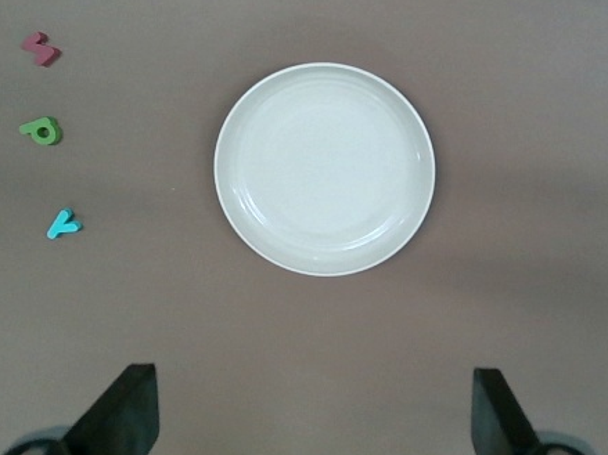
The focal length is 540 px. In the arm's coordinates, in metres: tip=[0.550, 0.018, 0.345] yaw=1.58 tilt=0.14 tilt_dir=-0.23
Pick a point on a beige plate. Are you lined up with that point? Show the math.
Beige plate: at (326, 166)
Going straight down, the gripper lands at: (351, 155)
Gap right in the image ~ -0.025 m
Gap up in the image ~ -0.011 m
Image right, in the arm's axes = (cos(yaw), sin(yaw)) = (cos(1.58), sin(1.58)) = (-0.009, 1.000)
Image up, in the arm's axes = (-sin(yaw), cos(yaw)) = (-1.000, -0.009)
Move = gap right * image right + gap up * image up = -0.025 * (-0.009, 1.000) + (-0.011) * (-1.000, -0.009) = (0.011, -0.025) m
New position = tip + move = (0.550, 0.018) + (0.011, -0.025) = (0.561, -0.007) m
Length of the move = sqrt(0.011**2 + (-0.025)**2) = 0.027 m
Lined up (within 0.02 m)? 0.027 >= 0.02, so no
